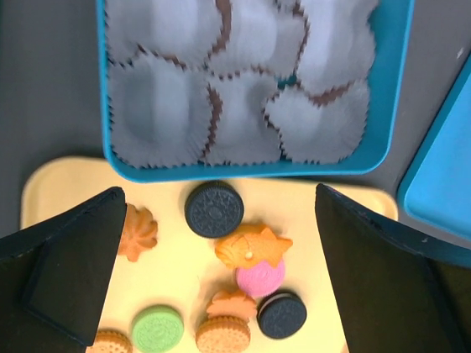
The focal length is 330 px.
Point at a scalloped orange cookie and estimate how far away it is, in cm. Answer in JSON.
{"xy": [138, 239], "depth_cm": 24.8}
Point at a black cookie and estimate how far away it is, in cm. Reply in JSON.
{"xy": [213, 208], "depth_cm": 25.1}
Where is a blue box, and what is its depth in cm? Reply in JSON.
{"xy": [390, 20], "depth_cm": 21.7}
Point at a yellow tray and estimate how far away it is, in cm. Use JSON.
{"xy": [180, 275], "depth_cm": 27.6}
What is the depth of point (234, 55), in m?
0.214
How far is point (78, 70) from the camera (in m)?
0.221
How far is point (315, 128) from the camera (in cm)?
25.2
